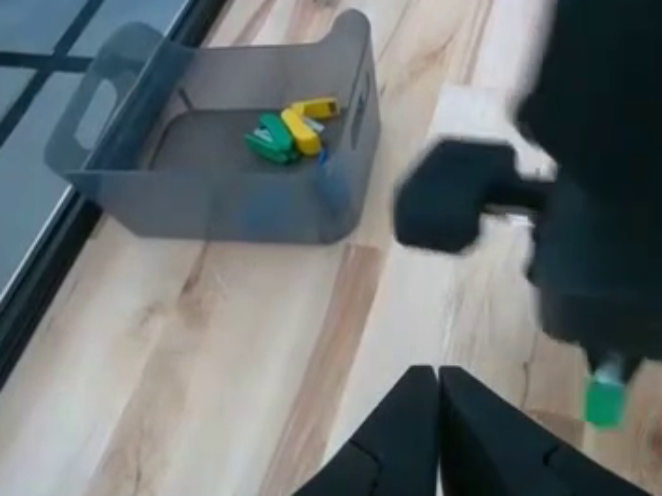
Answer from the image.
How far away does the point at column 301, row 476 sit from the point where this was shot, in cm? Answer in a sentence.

Measured from the camera, the point at column 301, row 476 is 32 centimeters away.

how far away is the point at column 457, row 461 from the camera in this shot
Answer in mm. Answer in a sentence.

Seen from the camera, the point at column 457, row 461 lies at a depth of 84 millimeters.

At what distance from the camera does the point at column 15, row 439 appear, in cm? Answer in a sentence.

The camera is separated from the point at column 15, row 439 by 38 centimeters.

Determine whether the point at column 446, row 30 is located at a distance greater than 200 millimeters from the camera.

Yes

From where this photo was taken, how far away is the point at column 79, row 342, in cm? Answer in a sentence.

Measured from the camera, the point at column 79, row 342 is 41 centimeters away.

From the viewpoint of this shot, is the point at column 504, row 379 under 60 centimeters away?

Yes

